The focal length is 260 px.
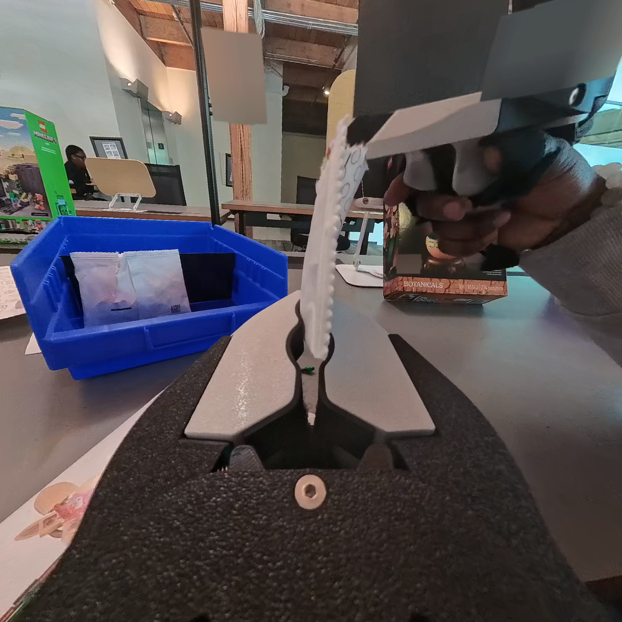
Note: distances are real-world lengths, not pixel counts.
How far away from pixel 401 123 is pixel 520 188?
8.6cm

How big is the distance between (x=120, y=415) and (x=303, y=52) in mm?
6902

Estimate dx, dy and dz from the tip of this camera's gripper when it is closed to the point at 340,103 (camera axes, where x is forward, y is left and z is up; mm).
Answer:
(330, -54, 369)

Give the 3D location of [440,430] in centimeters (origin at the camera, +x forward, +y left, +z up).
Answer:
(6.4, -3.2, -2.9)

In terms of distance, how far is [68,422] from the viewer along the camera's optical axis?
19.1 cm

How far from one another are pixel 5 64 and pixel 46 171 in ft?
16.98

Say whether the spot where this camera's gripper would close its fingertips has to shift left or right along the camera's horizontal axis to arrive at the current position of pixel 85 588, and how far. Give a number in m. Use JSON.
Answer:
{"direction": "left", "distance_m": 0.034}

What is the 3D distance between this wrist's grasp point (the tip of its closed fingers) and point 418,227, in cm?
35.8

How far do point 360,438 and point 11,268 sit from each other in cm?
24.2

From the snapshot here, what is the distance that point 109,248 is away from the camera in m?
0.41

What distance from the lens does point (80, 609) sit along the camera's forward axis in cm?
3.8

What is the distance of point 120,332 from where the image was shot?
0.686ft

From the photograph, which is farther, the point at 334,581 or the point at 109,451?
the point at 109,451

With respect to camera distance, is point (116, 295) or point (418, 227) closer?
point (116, 295)

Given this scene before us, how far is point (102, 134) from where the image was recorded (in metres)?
3.75

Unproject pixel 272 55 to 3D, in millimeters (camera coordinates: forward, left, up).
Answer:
(4947, 728, 4836)

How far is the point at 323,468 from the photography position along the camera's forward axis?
17.2 centimetres

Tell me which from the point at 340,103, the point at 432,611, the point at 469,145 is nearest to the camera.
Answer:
the point at 432,611

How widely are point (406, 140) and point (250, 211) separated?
6.014ft

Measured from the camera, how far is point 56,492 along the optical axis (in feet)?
0.48

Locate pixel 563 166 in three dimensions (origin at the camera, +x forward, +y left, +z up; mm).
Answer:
(156, -151, 86)

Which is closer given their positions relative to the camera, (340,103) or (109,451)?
(109,451)

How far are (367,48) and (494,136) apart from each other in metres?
0.51

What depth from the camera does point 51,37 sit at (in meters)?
3.30

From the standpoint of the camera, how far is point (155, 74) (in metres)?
4.83

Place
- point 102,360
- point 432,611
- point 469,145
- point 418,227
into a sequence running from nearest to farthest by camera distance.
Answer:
1. point 432,611
2. point 469,145
3. point 102,360
4. point 418,227

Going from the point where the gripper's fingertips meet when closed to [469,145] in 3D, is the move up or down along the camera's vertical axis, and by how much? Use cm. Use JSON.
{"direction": "up", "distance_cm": 7.0}
